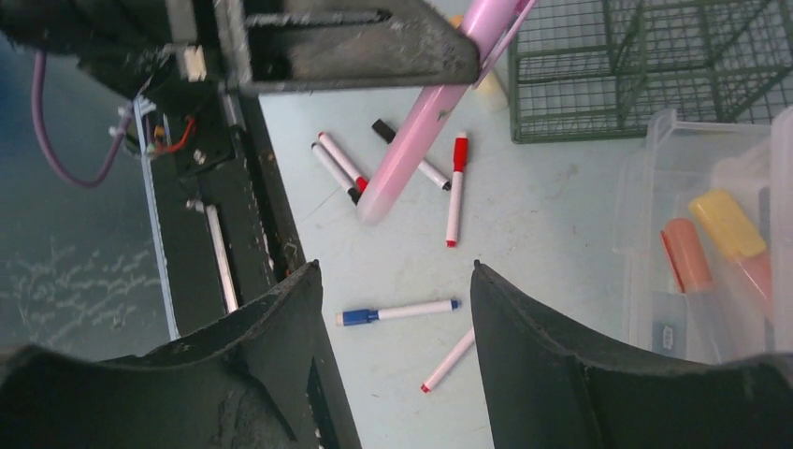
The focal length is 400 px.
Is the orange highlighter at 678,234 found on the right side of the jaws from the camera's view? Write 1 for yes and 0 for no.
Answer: 1
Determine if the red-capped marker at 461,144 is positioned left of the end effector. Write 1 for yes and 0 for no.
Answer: 0
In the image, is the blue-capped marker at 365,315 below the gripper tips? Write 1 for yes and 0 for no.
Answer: 1
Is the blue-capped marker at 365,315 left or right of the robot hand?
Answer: left
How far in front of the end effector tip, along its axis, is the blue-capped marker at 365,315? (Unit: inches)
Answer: 3.3
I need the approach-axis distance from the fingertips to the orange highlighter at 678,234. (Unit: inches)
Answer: 2.8
